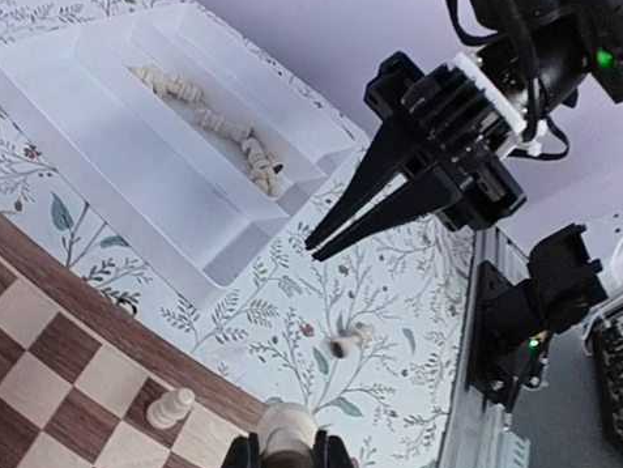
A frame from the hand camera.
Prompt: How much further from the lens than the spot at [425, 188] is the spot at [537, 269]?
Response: 21.6cm

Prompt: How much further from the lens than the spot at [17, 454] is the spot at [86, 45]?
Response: 19.6cm

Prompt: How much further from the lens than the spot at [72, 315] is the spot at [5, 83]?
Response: 4.6cm

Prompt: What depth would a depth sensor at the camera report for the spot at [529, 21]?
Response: 19.7cm

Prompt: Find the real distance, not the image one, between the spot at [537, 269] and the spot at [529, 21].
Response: 29.3cm

